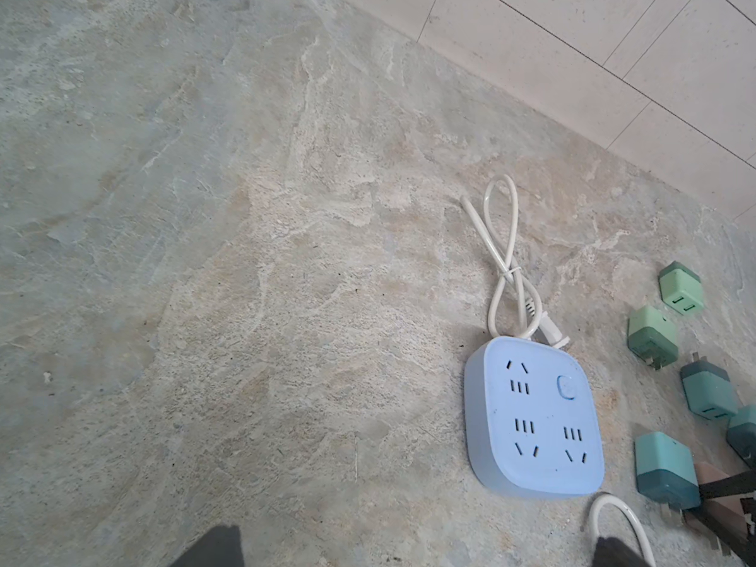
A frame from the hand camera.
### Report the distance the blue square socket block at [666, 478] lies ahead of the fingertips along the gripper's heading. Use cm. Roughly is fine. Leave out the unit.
17

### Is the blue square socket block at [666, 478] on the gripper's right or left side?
right

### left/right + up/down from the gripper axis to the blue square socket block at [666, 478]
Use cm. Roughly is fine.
right: 19, down: 17

